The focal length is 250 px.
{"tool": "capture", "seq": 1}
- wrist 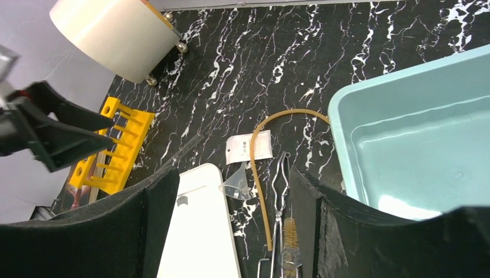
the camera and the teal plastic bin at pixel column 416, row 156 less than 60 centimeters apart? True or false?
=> True.
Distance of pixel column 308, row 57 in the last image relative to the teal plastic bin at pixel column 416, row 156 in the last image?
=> Approximately 27.3 centimeters.
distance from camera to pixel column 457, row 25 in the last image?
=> That's 40.9 centimeters.
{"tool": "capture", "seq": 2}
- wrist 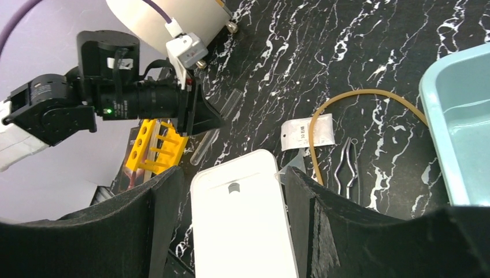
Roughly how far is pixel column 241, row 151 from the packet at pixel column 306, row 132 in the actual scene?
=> Around 15.4 centimeters, point to point.
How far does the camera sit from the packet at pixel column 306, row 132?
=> Roughly 45.1 centimeters.
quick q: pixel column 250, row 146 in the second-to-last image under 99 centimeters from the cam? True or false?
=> True.
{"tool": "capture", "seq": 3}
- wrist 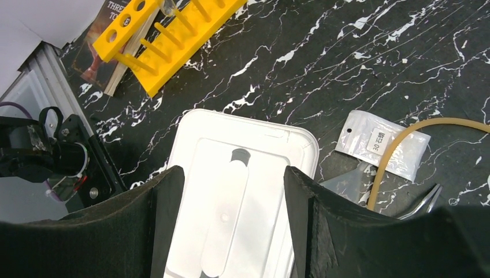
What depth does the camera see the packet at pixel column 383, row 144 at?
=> About 30.0 centimeters from the camera.
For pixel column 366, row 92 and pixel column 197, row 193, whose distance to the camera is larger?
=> The farther one is pixel column 197, row 193.
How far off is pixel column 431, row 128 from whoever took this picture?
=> 29.7 centimeters, roughly.
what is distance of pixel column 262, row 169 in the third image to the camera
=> Estimated at 35.3 centimeters.
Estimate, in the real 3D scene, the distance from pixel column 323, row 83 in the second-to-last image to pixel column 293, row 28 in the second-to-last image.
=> I'd say 16.3 centimeters.
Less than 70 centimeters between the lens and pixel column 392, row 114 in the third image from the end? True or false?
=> True.
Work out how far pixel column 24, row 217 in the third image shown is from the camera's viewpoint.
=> That's 51.2 centimeters.
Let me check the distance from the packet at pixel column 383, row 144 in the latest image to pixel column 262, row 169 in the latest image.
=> They're about 15.6 centimeters apart.
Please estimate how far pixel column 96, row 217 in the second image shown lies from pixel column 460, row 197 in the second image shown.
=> Roughly 26.5 centimeters.
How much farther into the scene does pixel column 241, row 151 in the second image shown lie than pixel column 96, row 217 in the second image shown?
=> by 46.8 centimeters
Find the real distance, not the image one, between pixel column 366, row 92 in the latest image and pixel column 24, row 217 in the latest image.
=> Around 68.0 centimeters, point to point.
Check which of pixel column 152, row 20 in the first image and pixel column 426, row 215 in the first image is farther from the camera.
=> Pixel column 152, row 20 in the first image is farther.
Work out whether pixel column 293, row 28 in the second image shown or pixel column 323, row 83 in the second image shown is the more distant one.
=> My answer is pixel column 293, row 28 in the second image shown.
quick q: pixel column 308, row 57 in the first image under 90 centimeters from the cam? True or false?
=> True.
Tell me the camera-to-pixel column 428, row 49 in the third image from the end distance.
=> It's about 41.8 centimeters away.
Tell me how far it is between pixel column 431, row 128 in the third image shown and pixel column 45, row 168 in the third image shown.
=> Roughly 53.9 centimeters.
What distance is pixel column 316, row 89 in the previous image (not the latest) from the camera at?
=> Close to 47.7 centimeters.
